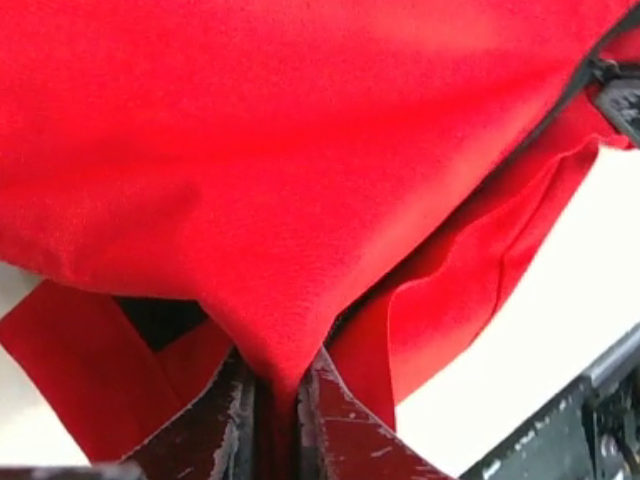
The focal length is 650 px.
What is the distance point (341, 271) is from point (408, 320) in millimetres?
99

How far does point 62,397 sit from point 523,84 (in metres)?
0.185

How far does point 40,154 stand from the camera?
14.0cm

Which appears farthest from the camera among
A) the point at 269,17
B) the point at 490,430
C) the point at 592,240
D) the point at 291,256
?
the point at 592,240

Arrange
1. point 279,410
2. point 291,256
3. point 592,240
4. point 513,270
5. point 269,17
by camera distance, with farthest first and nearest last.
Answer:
point 592,240 > point 513,270 > point 269,17 > point 291,256 > point 279,410

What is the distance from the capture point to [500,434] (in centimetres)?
36.0

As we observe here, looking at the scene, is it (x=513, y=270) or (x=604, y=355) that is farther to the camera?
(x=604, y=355)

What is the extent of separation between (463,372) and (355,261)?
201 millimetres

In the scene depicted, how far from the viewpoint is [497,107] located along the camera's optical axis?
0.223 meters

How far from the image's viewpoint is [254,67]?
0.542ft

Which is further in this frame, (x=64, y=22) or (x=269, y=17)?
(x=269, y=17)

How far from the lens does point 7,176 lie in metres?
0.138

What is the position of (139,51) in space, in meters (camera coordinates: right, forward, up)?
(-0.042, 0.149, 0.043)

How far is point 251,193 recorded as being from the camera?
0.147 m

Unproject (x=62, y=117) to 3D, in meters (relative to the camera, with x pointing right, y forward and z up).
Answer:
(-0.057, 0.141, 0.027)

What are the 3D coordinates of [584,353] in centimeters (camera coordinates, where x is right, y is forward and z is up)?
(17.8, 45.0, -7.7)

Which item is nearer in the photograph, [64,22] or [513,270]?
[64,22]

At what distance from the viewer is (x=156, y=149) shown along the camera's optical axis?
0.150m

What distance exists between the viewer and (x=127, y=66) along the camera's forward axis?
14.8cm

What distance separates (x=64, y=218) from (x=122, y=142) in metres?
0.024

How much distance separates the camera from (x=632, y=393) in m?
0.488

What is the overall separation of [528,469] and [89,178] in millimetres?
333
